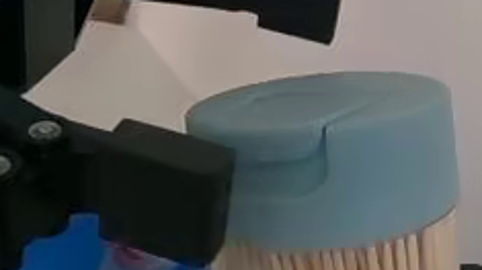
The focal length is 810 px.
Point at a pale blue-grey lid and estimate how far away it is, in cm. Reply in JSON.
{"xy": [355, 164], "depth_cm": 12.6}
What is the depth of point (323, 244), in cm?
12.6
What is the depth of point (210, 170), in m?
0.123
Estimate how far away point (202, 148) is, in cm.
12.8
